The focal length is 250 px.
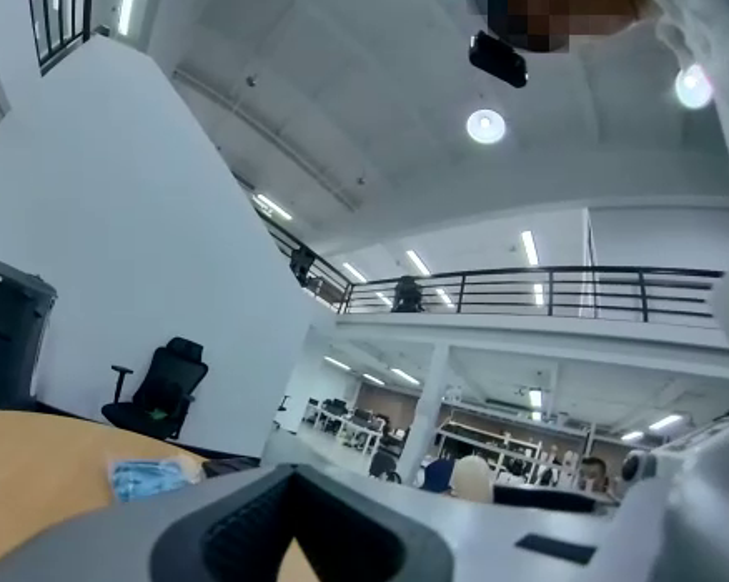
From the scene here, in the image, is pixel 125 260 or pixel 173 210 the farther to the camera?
pixel 173 210

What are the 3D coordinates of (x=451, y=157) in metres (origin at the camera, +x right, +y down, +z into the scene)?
(1.698, -2.523, 4.712)

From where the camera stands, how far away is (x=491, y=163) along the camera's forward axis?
4303mm

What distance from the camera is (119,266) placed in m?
1.370

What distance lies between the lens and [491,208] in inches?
162.69

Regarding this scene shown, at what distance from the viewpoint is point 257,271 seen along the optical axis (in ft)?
7.883

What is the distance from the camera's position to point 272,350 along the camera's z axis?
8.149ft

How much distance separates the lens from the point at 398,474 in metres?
2.827

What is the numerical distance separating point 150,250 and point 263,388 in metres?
1.755

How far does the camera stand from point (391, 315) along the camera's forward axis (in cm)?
419.8

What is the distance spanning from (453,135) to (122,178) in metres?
4.848

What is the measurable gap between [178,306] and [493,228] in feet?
19.363

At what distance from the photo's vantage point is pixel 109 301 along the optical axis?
1285 millimetres

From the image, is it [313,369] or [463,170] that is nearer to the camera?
[463,170]

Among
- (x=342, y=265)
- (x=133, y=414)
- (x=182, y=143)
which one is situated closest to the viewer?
(x=133, y=414)

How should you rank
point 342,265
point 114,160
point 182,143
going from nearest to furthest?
point 114,160, point 182,143, point 342,265

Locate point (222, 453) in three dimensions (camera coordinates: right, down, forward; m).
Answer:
(-1.375, 1.620, 1.893)

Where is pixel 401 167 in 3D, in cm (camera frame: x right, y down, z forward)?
(82.3, -252.6, 517.6)

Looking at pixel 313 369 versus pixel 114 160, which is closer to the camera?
pixel 114 160

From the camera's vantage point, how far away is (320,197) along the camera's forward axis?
6.248m

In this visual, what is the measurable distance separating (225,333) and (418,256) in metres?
5.756

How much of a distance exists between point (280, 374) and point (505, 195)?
4.334m

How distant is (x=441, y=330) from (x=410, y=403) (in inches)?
185.75
